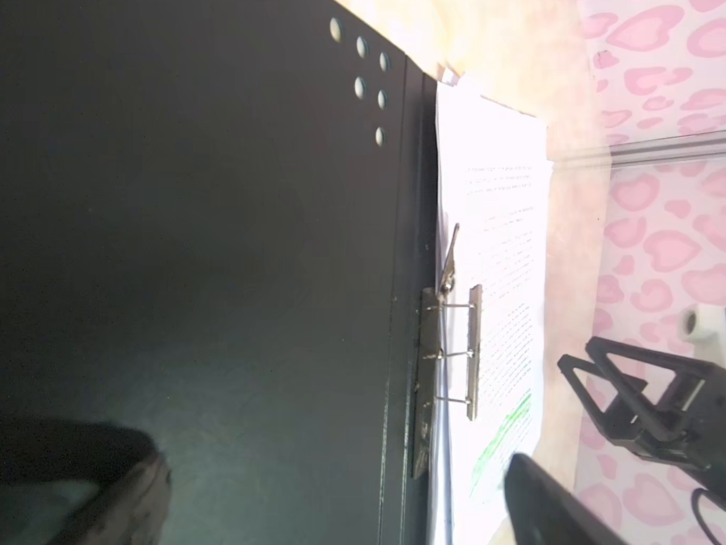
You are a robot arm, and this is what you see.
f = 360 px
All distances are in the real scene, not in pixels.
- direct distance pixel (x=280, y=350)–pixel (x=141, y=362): 0.04 m
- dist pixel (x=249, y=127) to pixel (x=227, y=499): 0.11 m
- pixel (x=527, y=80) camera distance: 0.31 m
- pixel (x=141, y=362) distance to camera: 0.09 m
